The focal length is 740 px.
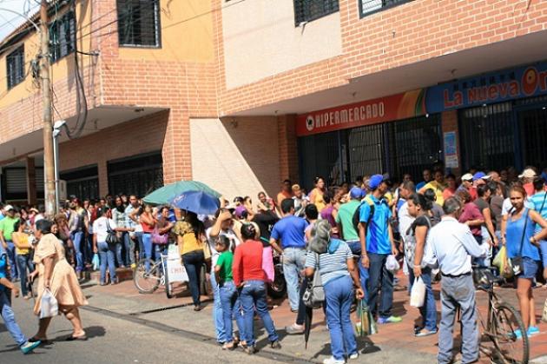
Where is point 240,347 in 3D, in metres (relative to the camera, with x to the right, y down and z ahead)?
(-0.44, 2.20, 9.77)

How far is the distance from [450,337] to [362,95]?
36.0ft

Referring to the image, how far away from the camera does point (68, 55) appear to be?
20641 mm

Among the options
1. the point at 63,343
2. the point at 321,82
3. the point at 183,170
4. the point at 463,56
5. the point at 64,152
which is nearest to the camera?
the point at 63,343

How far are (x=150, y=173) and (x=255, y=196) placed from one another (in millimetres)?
3132

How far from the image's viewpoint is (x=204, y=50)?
20406mm

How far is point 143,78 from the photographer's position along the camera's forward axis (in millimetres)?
19250

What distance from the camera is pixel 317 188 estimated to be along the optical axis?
15906 millimetres

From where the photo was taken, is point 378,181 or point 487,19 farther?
point 487,19

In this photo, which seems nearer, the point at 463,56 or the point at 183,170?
the point at 463,56

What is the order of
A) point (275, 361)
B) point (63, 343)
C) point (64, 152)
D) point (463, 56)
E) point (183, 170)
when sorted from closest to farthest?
point (275, 361) < point (63, 343) < point (463, 56) < point (183, 170) < point (64, 152)

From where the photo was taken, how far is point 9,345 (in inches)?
418

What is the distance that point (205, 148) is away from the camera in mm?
20094

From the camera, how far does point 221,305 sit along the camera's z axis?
31.5ft

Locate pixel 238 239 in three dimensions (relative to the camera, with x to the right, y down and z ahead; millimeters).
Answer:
(-520, 848, 10922)

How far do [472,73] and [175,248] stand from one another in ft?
23.2

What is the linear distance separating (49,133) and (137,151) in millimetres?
3823

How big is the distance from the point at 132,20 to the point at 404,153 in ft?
26.2

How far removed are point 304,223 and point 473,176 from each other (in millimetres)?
4194

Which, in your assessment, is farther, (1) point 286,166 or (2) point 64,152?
(2) point 64,152

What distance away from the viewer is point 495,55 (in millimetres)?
13383

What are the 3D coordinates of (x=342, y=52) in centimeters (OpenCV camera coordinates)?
(145, -272, 1552)

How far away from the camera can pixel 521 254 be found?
8.42m
